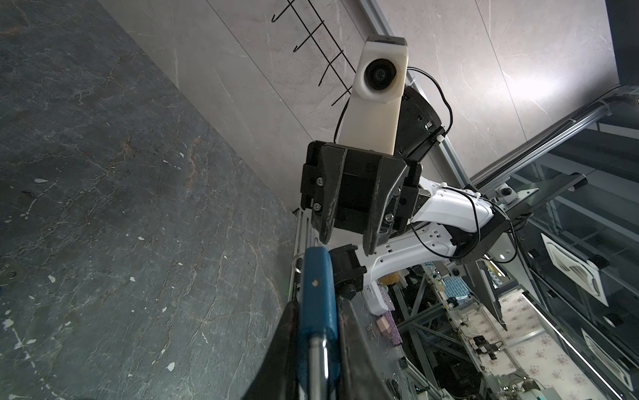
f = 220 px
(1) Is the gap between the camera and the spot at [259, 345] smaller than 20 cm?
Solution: no
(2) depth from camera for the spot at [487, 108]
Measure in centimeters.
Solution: 63.2 cm
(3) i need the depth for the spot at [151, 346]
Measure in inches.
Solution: 9.1 in
